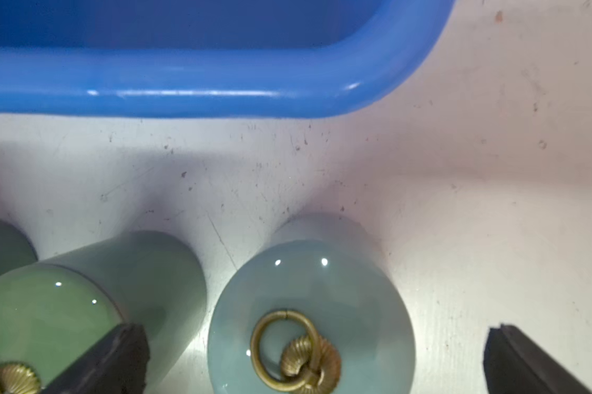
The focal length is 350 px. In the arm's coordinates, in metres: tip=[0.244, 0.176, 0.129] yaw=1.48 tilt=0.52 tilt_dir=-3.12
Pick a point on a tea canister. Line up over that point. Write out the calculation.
Tea canister: pixel (354, 322)
Where the gripper would land: (332, 299)
Gap right in the image ≈ 0.009 m
Gap up in the image ≈ -0.007 m
Image right, in the arm's axes = (cos(yaw), sin(yaw)) = (cos(1.48), sin(1.48)) = (0.091, 0.996)
Image up, in the arm's axes = (-sin(yaw), cos(yaw)) = (-0.996, 0.091)
Move = gap right × image right + gap up × image up = 0.009 × (0.091, 0.996) + (-0.007) × (-0.996, 0.091) = (0.008, 0.008) m
New position = tip + move = (0.244, 0.176) + (0.008, 0.008) = (0.252, 0.184) m
Length of the move = √(0.008² + 0.008²) = 0.011 m
Lined up before the move (within 0.02 m)? 0.011 < 0.02, so yes
